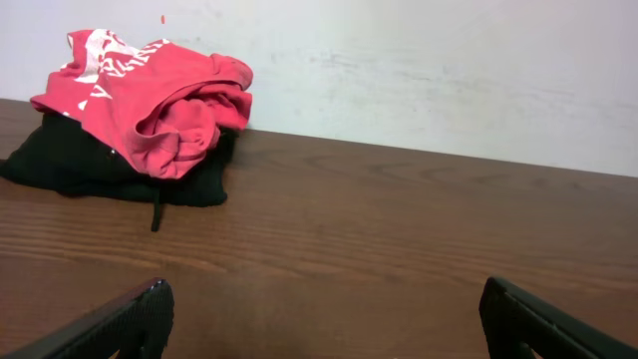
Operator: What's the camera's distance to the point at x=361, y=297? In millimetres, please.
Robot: Around 315 mm.
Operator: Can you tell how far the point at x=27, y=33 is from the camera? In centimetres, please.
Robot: Around 50.3 cm.
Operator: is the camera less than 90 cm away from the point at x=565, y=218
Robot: Yes.
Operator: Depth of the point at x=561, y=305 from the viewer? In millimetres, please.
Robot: Around 349 mm.
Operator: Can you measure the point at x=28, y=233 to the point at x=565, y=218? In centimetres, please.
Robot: Around 70.9 cm.
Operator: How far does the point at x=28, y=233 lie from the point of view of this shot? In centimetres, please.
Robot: Around 31.1 cm.
